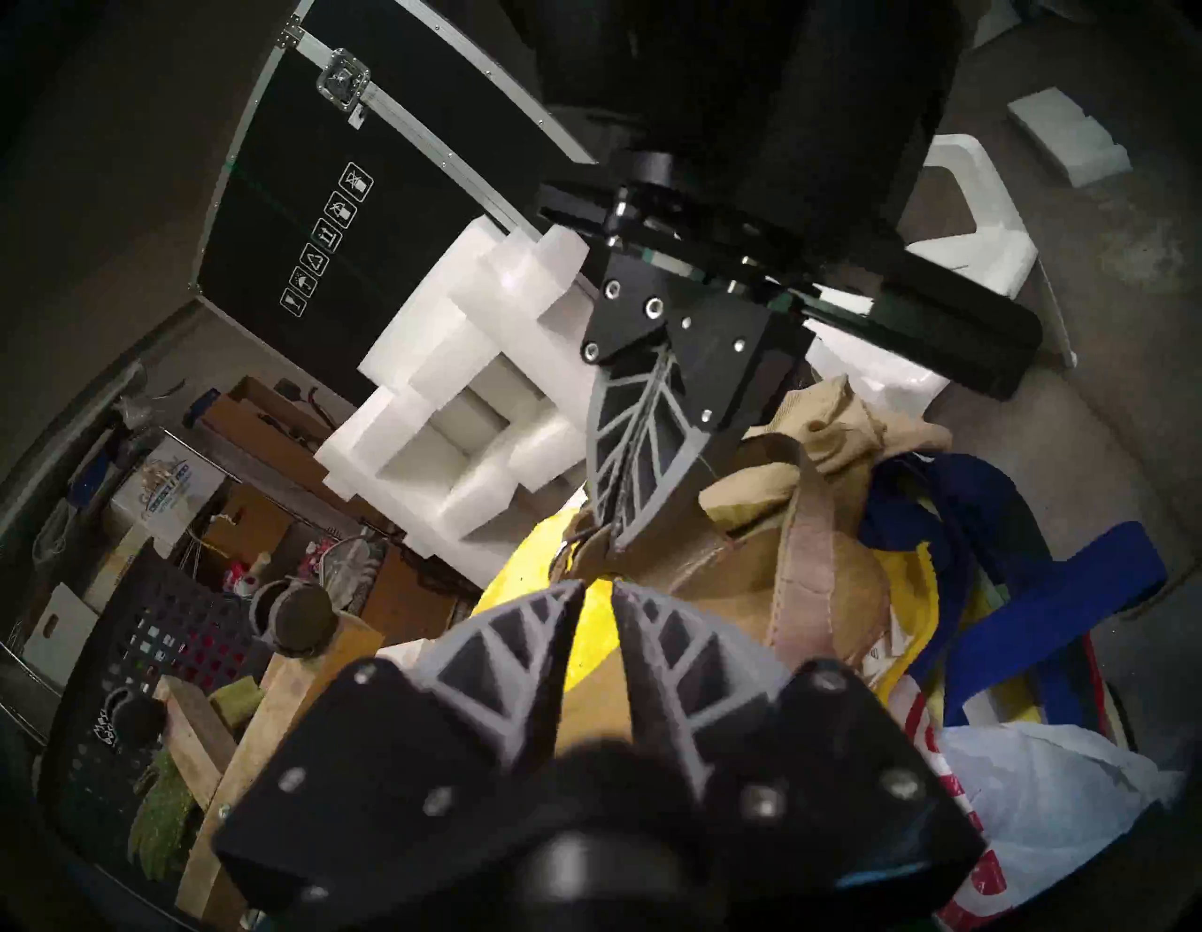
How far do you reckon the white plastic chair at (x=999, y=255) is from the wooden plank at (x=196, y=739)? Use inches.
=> 50.2
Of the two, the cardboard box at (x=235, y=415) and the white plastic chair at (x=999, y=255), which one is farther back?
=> cardboard box
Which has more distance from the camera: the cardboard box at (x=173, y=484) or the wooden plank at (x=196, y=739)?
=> cardboard box
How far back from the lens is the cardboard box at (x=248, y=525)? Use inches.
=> 70.4
